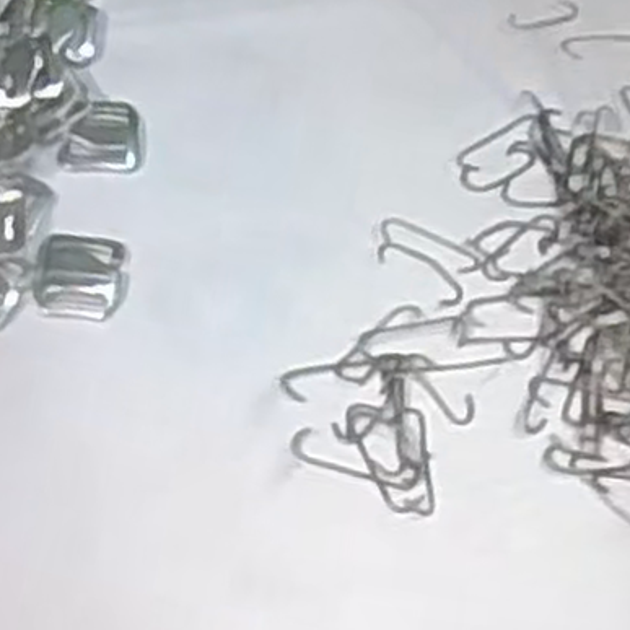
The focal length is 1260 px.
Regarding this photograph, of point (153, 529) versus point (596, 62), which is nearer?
point (153, 529)

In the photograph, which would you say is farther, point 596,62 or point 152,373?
point 596,62

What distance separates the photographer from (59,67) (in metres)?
0.497

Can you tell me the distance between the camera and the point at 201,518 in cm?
40.1

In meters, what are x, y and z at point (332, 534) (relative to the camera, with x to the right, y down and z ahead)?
(0.006, 0.071, 0.405)

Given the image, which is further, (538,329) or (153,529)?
(538,329)

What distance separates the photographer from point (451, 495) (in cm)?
42.0

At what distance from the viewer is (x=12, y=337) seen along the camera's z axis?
434 mm

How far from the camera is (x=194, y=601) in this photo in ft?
1.262

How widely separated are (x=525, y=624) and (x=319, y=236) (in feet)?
0.532

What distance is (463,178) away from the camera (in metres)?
0.502

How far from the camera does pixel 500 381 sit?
447 millimetres

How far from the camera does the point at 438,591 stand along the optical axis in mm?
399

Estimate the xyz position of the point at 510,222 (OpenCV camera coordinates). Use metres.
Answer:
(0.074, -0.035, 0.490)

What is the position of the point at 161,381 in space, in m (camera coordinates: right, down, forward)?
(-0.053, 0.023, 0.431)

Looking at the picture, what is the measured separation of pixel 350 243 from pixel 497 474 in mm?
106

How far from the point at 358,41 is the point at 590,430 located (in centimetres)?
19.8

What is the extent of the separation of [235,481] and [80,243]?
0.367ft

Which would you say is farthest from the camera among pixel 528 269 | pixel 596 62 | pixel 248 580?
pixel 596 62

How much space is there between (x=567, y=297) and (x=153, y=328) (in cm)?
15.2

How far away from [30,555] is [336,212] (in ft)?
0.586

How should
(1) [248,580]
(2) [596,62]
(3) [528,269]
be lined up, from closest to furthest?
1. (1) [248,580]
2. (3) [528,269]
3. (2) [596,62]

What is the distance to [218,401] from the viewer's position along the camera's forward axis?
0.427m
